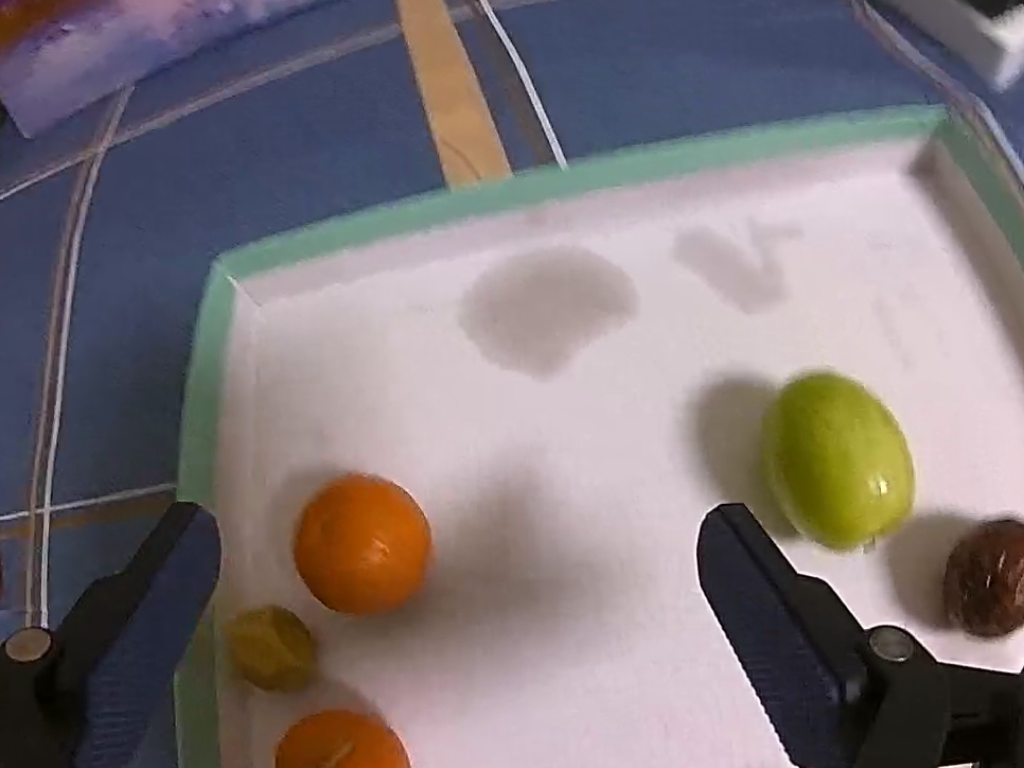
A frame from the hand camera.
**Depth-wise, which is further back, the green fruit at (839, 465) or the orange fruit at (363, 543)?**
The orange fruit

